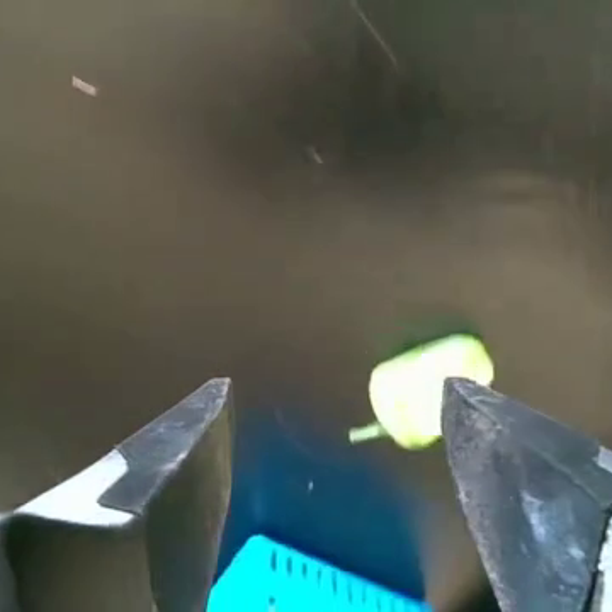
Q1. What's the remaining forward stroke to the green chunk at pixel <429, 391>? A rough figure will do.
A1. 7 cm

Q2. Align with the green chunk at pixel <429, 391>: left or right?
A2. Right

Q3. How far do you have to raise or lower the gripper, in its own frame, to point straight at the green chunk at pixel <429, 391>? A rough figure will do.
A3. Down by 4 cm

